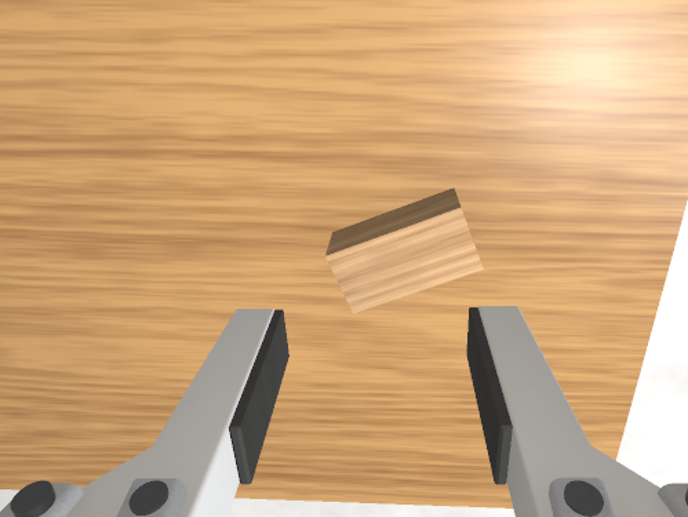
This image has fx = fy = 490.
Now find how far the block at pixel (403, 251) is from the spot at (643, 468). In mm, please.
267
Can you tell me whether the spot at (643, 468) or the spot at (215, 108) is closer to the camera?
spot at (215, 108)
How far is it from the spot at (670, 257) over to the spot at (577, 75)? In mm, please.
127
Depth estimate for the spot at (680, 439), please. In mm, please.
340
